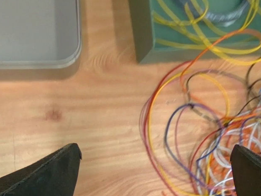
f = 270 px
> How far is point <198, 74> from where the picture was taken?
33.2 centimetres
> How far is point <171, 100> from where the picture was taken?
32.1 centimetres
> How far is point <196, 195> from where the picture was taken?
30.6 centimetres
